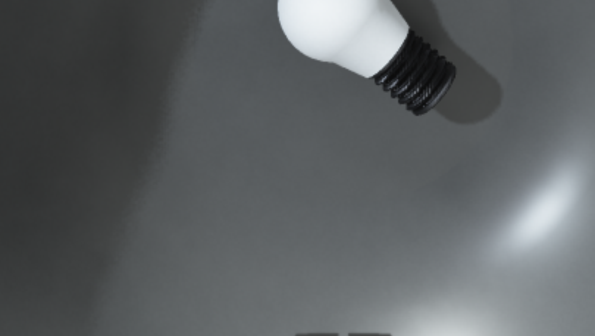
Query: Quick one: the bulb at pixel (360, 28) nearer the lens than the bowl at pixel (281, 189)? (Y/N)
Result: Y
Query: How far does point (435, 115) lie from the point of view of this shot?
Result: The camera is 24.9 centimeters from point (435, 115).
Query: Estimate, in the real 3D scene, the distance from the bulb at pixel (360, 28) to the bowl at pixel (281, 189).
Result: It's about 5.0 centimeters.
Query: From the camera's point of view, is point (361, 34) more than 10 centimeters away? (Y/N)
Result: Y
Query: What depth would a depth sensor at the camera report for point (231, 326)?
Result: It's roughly 24.7 centimeters from the lens.
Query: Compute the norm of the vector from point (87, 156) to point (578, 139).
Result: That's roughly 10.7 centimeters.
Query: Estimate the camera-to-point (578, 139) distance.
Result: The camera is 24.6 centimeters from point (578, 139).
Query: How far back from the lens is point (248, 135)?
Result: About 24.9 centimeters.
